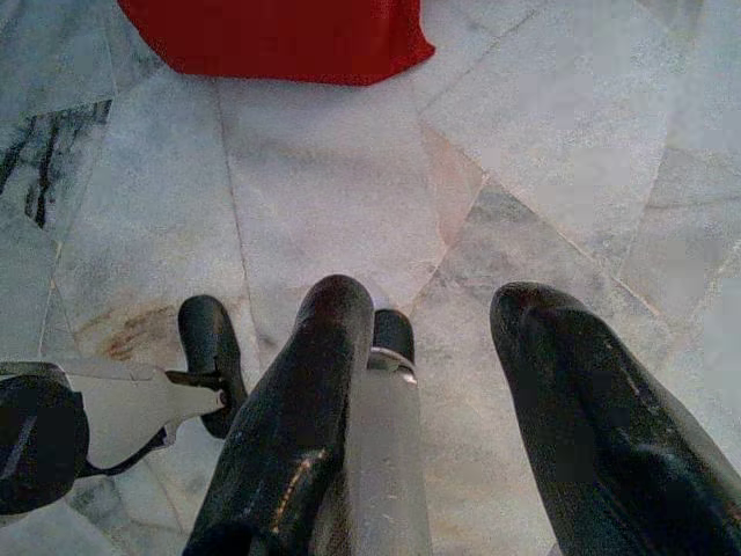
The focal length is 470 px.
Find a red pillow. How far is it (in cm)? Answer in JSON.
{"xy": [278, 35], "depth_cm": 54.2}
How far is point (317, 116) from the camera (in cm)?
63.8
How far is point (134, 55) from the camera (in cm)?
65.7
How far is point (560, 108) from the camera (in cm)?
61.4
